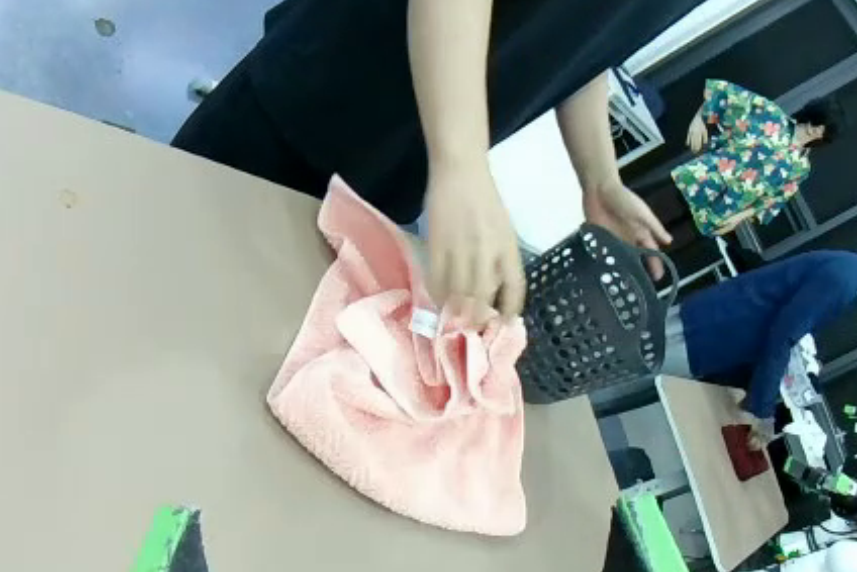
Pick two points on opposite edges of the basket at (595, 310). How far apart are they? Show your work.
True size ≈ 22.5 cm
Opposite edges: (591, 390), (605, 231)
Size in pixels = √((605 - 591)² + (390 - 231)²) = 160 px
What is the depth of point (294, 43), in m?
0.821
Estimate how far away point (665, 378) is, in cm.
205.4
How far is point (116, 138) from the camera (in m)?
0.664
